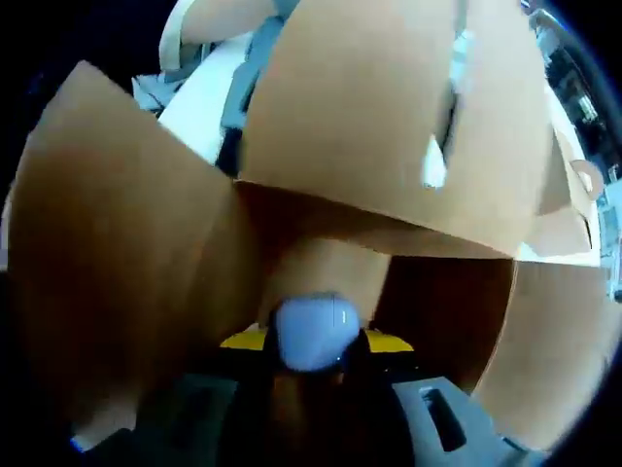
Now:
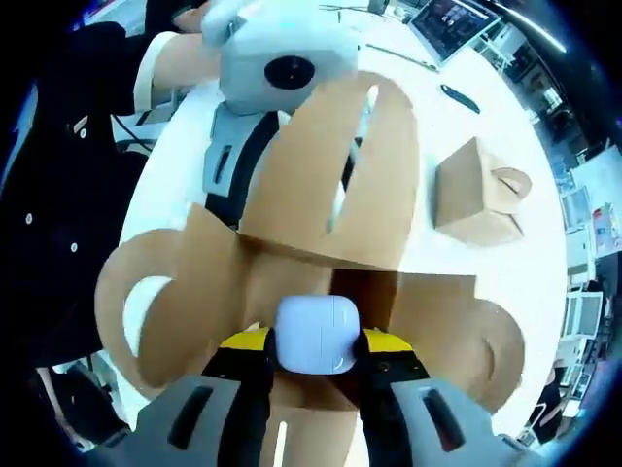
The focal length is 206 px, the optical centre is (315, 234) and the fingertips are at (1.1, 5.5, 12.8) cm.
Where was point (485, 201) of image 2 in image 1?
[571, 195]
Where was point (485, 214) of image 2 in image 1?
[571, 211]
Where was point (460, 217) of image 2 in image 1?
[547, 210]
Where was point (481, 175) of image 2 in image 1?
[563, 163]
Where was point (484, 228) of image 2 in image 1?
[566, 228]
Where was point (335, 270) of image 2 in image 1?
[394, 259]
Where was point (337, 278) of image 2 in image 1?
[394, 270]
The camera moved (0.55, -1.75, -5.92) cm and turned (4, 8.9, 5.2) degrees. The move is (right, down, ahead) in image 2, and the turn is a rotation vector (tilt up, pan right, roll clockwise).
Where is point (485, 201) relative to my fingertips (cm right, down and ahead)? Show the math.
In image 1: (571, 195)
Lens distortion: too large to triangulate
Estimated depth ≈ 13.9 cm
Right of the camera ≈ 15.6 cm
Down from the camera ≈ -3.0 cm
From the fingertips = (right, down, depth) - fingertips = (15.6, -3.0, 13.9) - (1.1, 5.5, 12.8) = (14.5, -8.5, 1.1) cm
If I closed now, would that point be between the fingertips? no
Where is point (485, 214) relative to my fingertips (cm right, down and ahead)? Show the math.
In image 1: (571, 211)
Lens distortion: too large to triangulate
Estimated depth ≈ 14.1 cm
Right of the camera ≈ 15.6 cm
Down from the camera ≈ -1.8 cm
From the fingertips = (right, down, depth) - fingertips = (15.6, -1.8, 14.1) - (1.1, 5.5, 12.8) = (14.5, -7.3, 1.3) cm
If I closed now, would that point be between the fingertips? no
